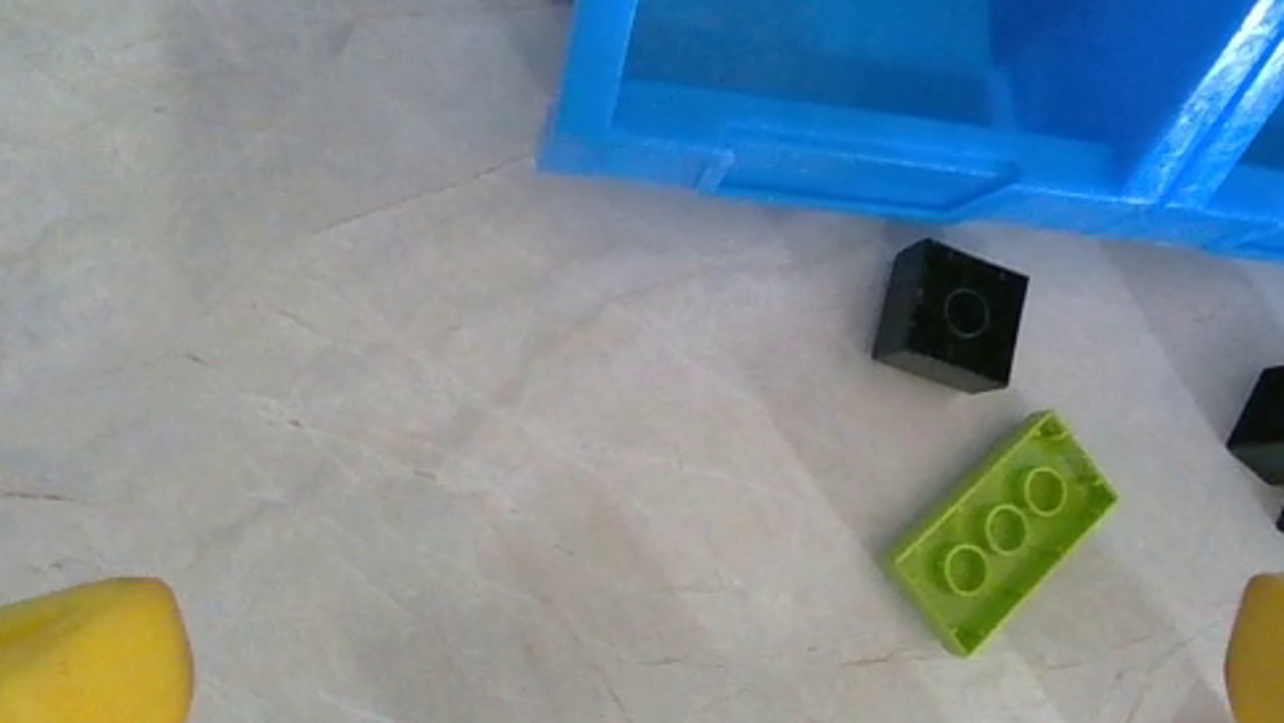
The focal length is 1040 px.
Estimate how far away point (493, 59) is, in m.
0.282
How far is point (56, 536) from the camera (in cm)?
22.8
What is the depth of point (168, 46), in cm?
26.0
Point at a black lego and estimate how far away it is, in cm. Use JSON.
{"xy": [946, 319], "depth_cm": 27.4}
